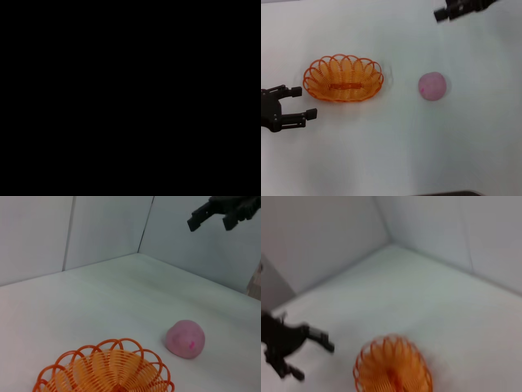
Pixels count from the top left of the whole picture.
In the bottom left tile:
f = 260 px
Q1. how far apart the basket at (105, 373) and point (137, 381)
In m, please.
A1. I'd say 0.045 meters.

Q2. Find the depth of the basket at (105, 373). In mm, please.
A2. Maybe 326 millimeters.

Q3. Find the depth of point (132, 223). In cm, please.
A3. It's 85.1 centimeters away.

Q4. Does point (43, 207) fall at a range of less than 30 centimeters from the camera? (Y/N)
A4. N.

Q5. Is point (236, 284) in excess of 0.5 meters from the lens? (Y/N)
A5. Y.

